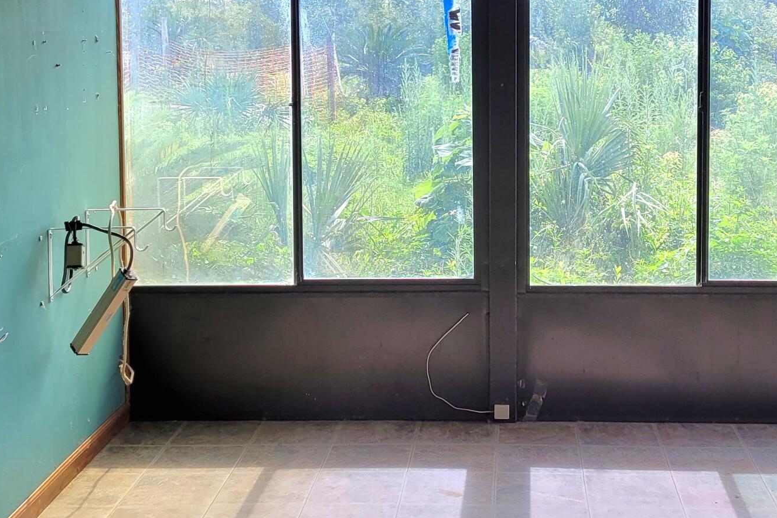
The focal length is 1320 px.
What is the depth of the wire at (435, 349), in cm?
513.3
